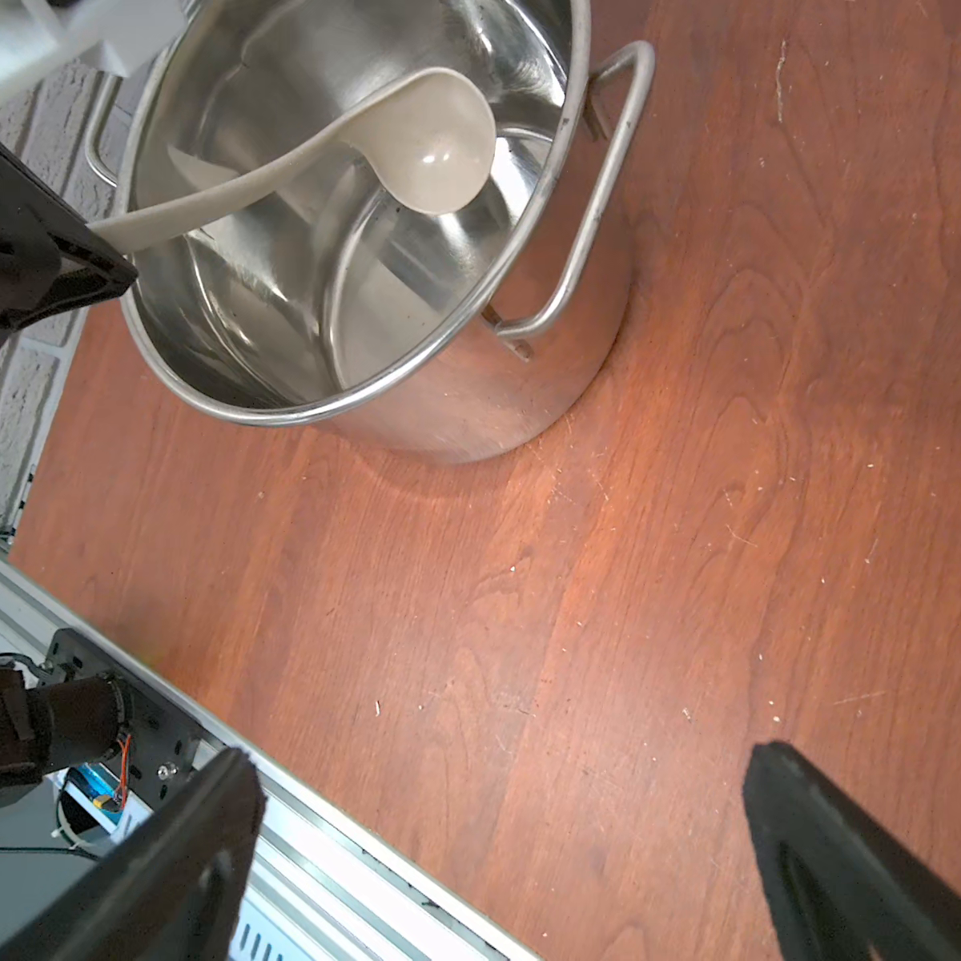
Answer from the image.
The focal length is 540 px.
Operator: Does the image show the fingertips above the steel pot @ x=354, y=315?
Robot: No.
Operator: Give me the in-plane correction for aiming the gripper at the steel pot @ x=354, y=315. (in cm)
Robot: left 12.5, up 0.1
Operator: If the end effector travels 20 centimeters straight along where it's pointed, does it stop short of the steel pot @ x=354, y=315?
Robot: Yes.
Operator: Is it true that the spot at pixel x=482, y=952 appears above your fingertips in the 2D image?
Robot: No.
